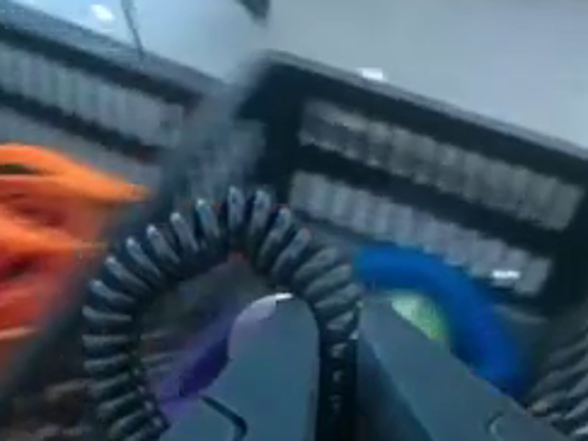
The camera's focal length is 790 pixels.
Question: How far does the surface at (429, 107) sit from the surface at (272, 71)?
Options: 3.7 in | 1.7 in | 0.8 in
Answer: 1.7 in

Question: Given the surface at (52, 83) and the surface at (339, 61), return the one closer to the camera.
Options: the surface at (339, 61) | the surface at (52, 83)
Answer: the surface at (52, 83)

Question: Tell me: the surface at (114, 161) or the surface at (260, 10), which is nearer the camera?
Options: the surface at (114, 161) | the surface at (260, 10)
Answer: the surface at (114, 161)

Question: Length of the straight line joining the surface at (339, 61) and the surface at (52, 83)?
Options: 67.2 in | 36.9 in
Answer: 67.2 in

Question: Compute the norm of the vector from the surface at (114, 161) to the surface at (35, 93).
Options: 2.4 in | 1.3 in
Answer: 1.3 in

